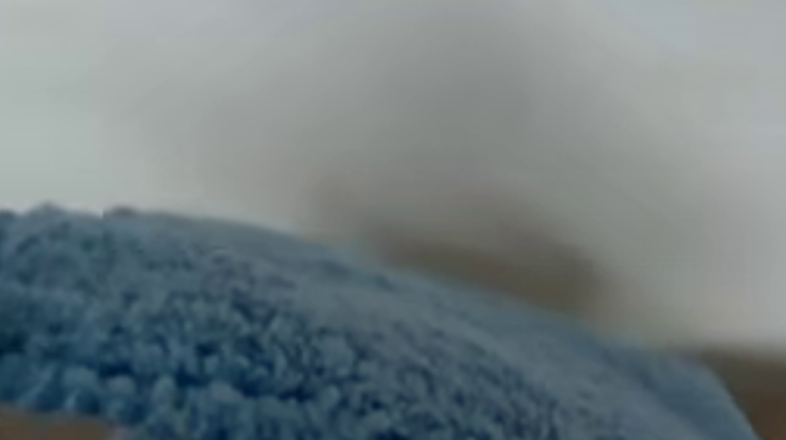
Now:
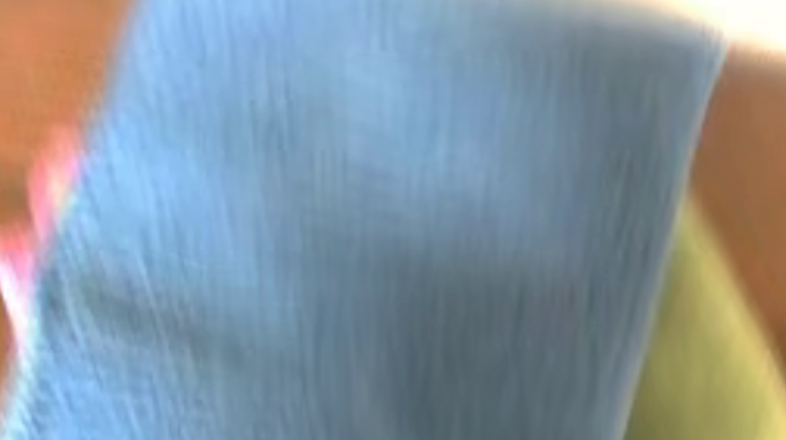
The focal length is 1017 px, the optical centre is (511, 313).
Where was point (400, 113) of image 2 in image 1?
out of view
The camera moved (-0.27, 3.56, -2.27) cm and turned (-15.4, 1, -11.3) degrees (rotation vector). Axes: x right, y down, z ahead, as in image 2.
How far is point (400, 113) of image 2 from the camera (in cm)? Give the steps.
In image 1: out of view, so can't triangulate
Estimated depth ≈ 20.7 cm
